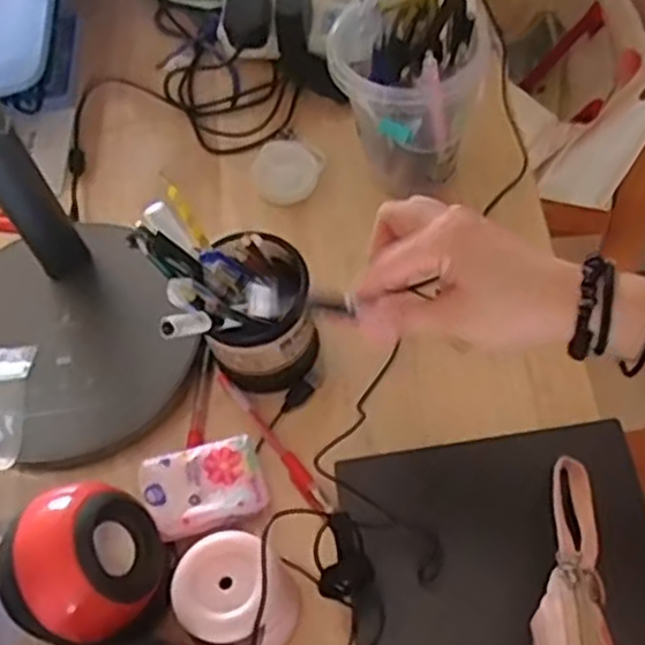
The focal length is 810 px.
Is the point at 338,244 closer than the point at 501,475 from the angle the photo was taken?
No

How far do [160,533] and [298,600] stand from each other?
0.342 feet

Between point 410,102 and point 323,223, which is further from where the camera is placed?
point 323,223

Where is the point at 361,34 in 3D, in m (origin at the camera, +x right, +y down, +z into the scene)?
(0.033, -0.236, 0.666)

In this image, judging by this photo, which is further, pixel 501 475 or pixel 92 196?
pixel 92 196

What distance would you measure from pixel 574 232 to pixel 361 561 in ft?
2.71

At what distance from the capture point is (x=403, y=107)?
61.0 cm

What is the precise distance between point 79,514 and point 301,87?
48.4cm

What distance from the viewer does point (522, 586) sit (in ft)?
1.92

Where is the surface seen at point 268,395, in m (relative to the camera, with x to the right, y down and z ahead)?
(-0.042, 0.057, 0.645)

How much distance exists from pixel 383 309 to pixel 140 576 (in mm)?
244

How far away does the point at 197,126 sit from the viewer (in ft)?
2.62

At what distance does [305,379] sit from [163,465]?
12.8 cm

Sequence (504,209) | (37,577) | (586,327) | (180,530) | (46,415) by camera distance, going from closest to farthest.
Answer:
(586,327) → (37,577) → (180,530) → (46,415) → (504,209)

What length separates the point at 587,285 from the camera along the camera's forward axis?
1.260ft

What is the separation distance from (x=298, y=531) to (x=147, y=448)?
138 mm

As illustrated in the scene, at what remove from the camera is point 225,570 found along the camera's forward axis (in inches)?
19.67

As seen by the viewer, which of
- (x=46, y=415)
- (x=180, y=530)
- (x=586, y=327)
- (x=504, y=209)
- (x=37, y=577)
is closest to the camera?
(x=586, y=327)

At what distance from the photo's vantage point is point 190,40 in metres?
0.86

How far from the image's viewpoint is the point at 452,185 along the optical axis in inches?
29.10

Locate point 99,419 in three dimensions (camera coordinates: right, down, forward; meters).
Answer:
(-0.169, 0.075, 0.641)

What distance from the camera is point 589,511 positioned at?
52.6 cm

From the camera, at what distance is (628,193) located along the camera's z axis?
44.17 inches
